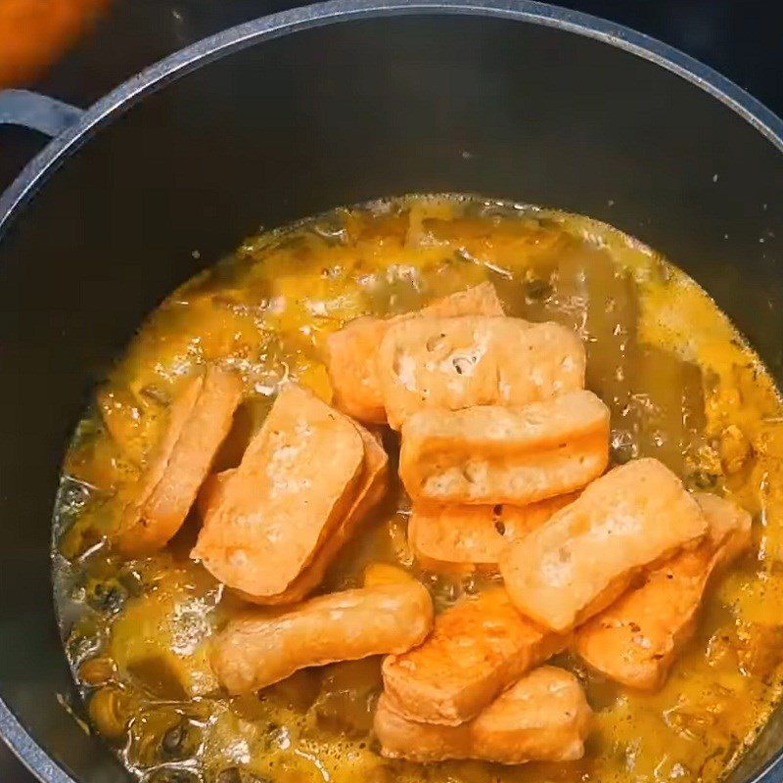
how long is the golden brown tofu seen at (x=320, y=634)
No need to be exact. 6 cm
